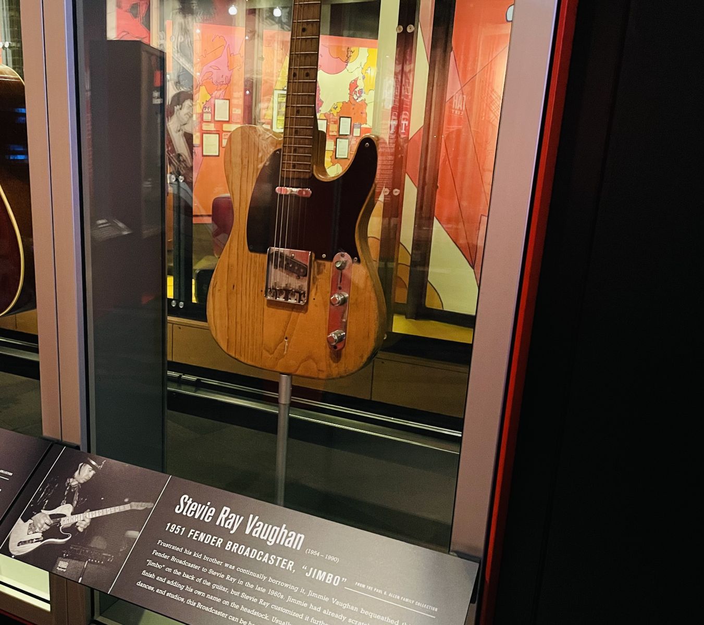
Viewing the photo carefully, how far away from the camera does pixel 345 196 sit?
1.13m

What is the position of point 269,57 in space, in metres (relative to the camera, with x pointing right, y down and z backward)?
(-0.17, -0.53, -1.26)

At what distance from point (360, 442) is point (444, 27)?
885 mm

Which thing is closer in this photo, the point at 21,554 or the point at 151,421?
the point at 21,554

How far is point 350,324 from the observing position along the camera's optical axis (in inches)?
45.6

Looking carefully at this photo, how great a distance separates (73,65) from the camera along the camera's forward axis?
3.34 feet

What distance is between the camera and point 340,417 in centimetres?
141

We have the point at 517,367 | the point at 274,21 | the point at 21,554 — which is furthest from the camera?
the point at 274,21

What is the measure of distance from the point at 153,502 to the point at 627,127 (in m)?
0.89

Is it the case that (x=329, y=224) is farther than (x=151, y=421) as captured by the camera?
No

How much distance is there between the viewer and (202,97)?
4.34 ft

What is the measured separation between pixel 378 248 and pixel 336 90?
13.1 inches

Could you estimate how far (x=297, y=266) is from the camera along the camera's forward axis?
1.17 meters

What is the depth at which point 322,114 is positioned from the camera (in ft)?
4.04

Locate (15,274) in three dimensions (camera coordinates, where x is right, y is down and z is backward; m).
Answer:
(-0.67, -0.08, -1.22)

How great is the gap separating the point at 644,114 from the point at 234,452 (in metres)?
1.10

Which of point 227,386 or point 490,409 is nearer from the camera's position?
point 490,409

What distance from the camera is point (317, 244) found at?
1156 millimetres

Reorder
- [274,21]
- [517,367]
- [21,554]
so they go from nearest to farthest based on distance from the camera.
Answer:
[517,367] → [21,554] → [274,21]

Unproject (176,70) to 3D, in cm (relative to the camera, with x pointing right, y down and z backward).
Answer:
(-37, -52, -130)

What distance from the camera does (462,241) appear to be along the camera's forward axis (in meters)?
1.22

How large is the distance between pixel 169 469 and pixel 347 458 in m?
0.42

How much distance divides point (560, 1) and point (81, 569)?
1.05 metres
